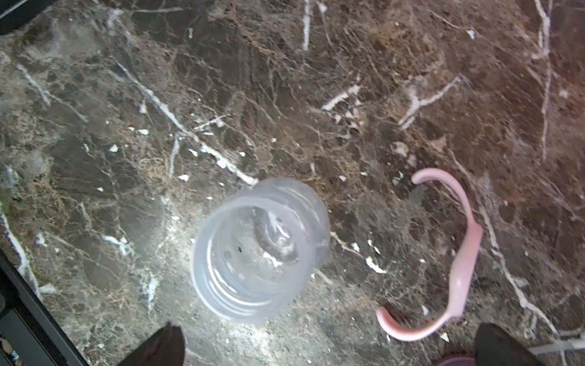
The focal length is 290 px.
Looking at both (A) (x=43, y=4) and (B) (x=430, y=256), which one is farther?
(A) (x=43, y=4)

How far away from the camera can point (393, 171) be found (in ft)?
0.854

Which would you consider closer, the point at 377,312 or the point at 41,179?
the point at 377,312

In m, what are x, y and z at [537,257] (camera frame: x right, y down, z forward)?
(0.222, 0.063, 0.245)

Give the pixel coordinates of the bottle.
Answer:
[260, 249]

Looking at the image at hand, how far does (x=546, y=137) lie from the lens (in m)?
0.246

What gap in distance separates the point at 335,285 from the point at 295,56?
0.198 metres

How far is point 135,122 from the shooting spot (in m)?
0.285

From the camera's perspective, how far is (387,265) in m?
0.260

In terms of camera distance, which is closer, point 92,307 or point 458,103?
point 458,103

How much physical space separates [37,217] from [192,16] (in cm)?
22.0

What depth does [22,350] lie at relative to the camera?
0.950 ft

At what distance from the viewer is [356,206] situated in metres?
0.263

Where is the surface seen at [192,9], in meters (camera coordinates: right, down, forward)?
(-0.092, -0.152, 0.282)

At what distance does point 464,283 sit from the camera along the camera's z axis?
193mm

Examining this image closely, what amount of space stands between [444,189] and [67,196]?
0.343 meters

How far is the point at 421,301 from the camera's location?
0.256m

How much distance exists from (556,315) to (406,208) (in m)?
0.161
